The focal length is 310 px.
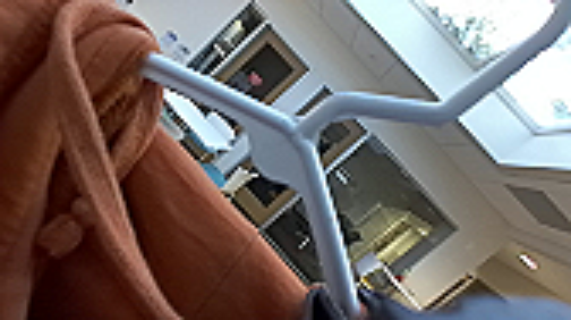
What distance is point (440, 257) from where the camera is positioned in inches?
145.38

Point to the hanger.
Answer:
[297,141]

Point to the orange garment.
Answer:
(93,195)
